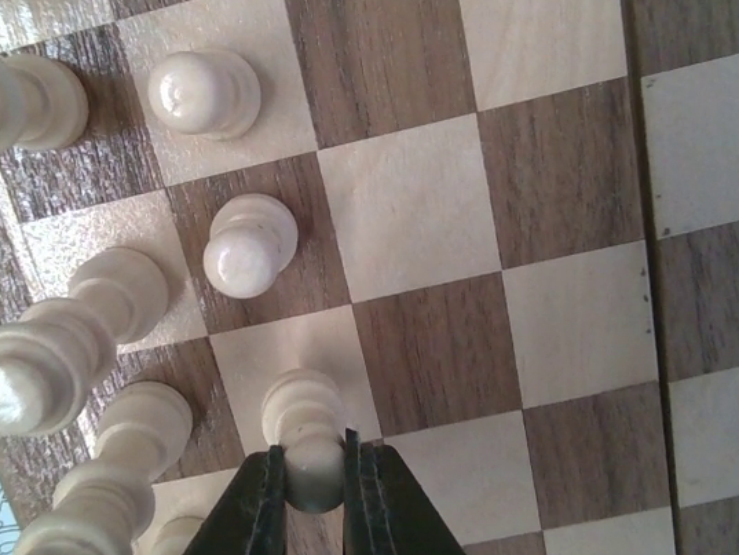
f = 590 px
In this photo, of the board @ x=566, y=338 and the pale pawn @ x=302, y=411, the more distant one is the board.
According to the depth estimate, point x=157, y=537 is 12.8 cm from the camera.
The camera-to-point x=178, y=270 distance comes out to 11.4 cm.
